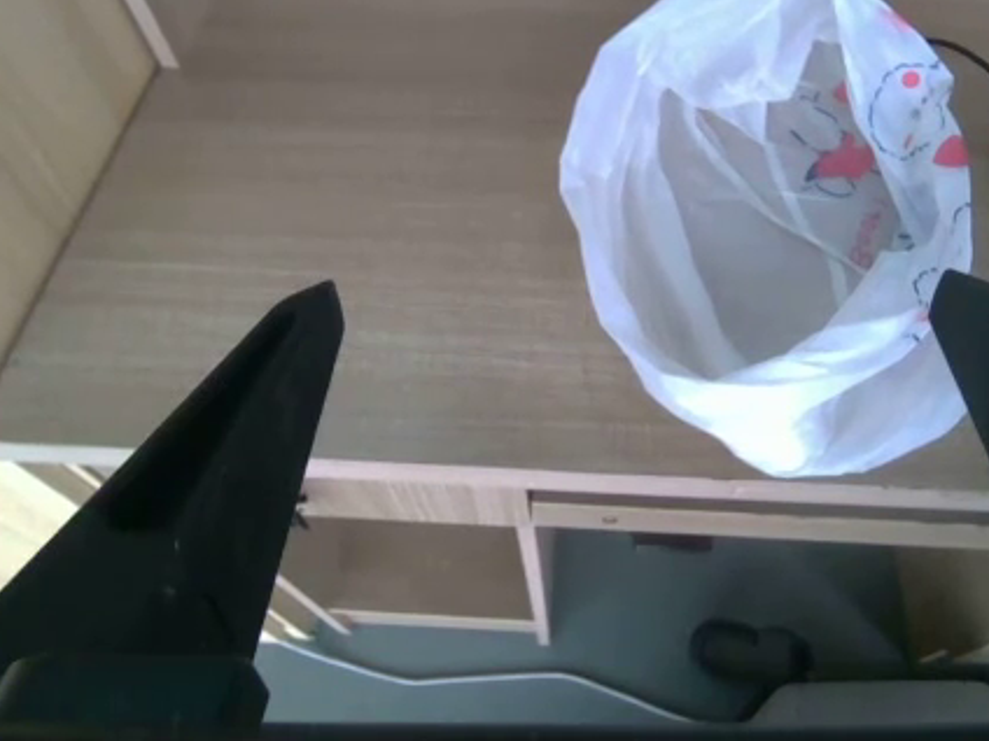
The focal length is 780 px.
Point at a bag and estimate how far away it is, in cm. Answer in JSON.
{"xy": [766, 185], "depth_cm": 54.3}
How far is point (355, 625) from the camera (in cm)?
105.6
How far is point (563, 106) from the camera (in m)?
0.59
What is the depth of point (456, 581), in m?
0.98
